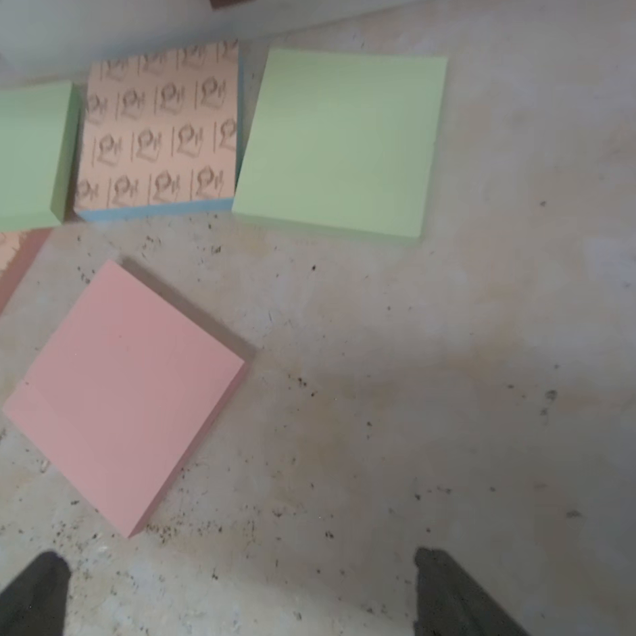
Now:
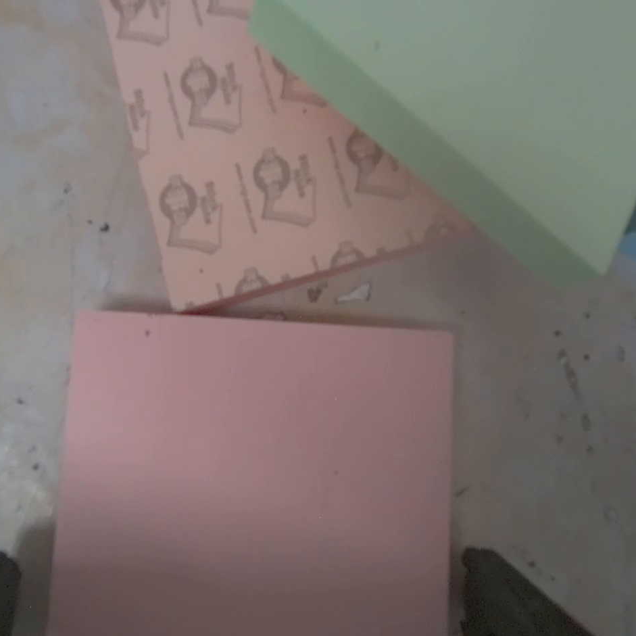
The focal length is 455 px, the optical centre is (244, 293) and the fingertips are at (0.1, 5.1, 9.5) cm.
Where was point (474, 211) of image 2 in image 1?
[17, 227]
